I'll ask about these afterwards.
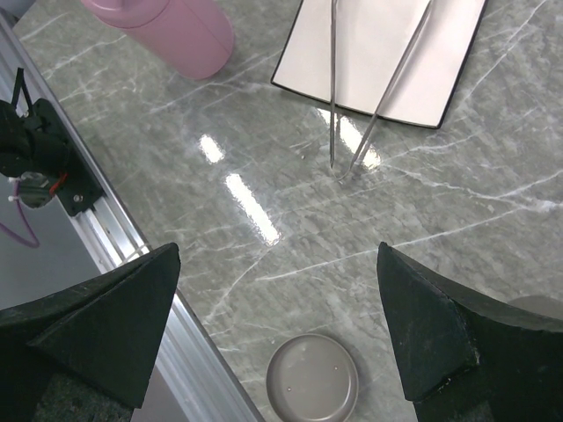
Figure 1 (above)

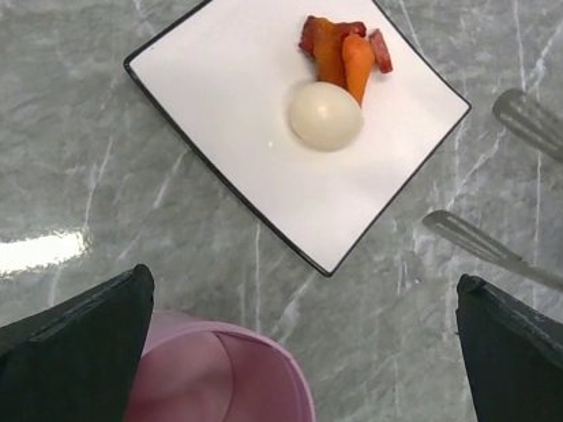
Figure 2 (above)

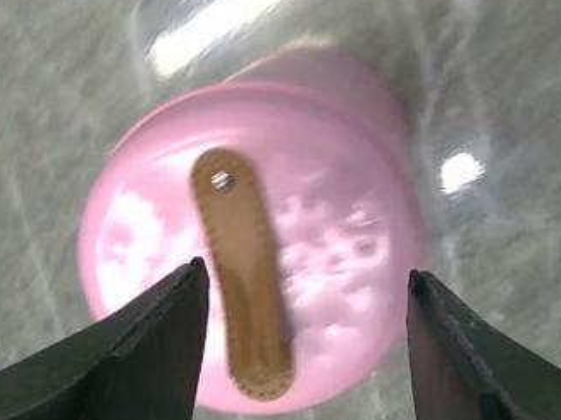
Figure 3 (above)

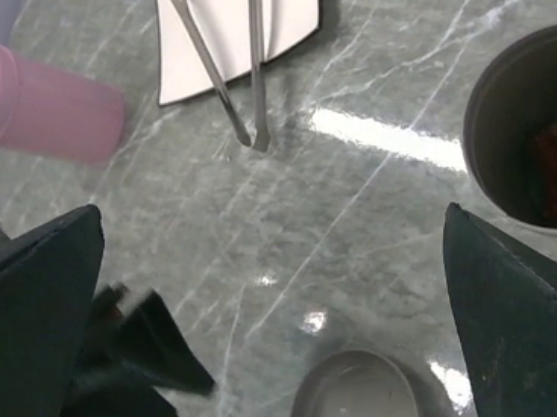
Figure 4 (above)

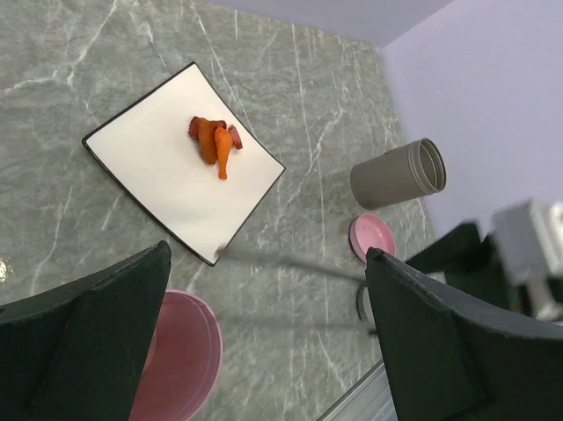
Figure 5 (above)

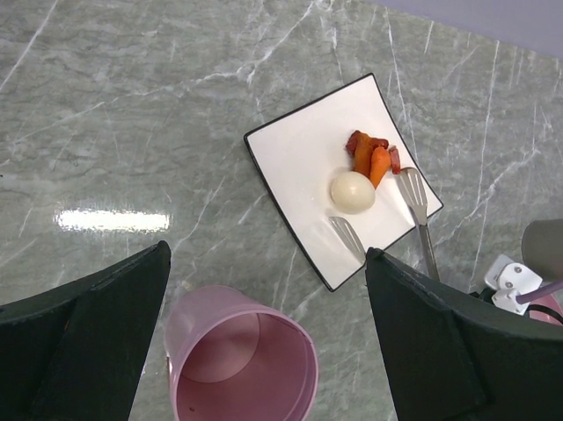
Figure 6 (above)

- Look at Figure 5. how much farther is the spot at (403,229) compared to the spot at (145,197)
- ~39.9cm.
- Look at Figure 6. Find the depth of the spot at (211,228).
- ~39.6cm.
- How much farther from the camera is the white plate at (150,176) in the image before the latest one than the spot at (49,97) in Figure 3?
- 6.1cm.
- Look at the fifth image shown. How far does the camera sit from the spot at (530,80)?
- ~75.8cm.
